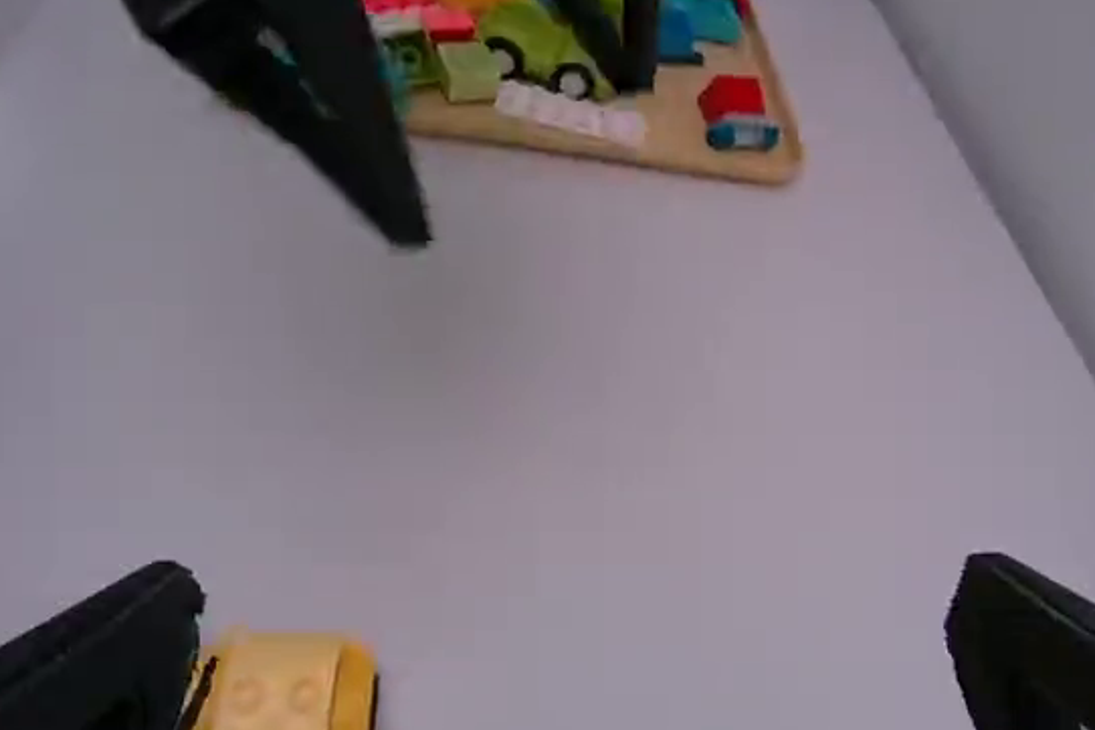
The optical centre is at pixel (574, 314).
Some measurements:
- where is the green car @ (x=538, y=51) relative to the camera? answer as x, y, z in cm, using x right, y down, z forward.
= (-2.3, -16.8, 50.6)
